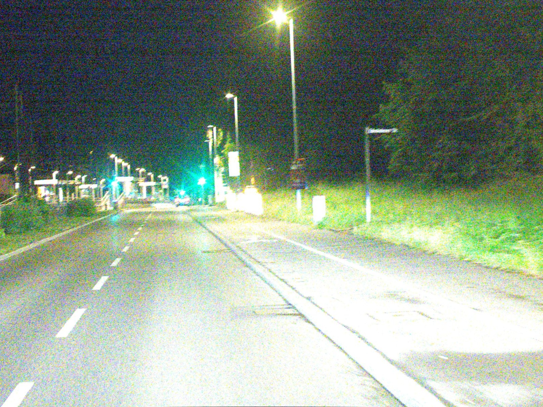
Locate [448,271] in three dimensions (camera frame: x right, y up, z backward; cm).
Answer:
(287, -109, -1896)

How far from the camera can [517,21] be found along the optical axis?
124 feet

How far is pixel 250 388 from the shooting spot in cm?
930

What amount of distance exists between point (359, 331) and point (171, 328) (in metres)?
2.69

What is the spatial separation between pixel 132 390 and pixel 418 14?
2742 inches

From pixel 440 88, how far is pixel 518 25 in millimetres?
4679

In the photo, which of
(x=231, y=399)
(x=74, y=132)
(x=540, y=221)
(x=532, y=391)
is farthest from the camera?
(x=74, y=132)

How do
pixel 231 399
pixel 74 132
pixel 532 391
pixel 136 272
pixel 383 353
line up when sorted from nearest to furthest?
1. pixel 532 391
2. pixel 231 399
3. pixel 383 353
4. pixel 136 272
5. pixel 74 132

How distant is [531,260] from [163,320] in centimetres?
586

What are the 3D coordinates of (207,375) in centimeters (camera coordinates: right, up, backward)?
(-55, -148, -1004)

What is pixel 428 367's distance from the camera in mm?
9403

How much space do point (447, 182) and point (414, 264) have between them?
66.6 feet

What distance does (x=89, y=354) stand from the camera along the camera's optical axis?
37.9 feet

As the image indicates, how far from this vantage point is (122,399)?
29.4 ft

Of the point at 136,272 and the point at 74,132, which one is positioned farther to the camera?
the point at 74,132

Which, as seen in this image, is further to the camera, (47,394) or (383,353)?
(383,353)

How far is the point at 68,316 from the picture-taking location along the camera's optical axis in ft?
49.8

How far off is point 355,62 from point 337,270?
54.4 metres

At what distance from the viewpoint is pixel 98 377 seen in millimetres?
10058

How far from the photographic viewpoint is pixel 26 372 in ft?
34.4

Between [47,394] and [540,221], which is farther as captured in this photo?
[540,221]

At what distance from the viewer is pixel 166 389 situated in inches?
368

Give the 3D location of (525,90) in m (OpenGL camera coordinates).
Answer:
(8.32, 3.68, -38.25)
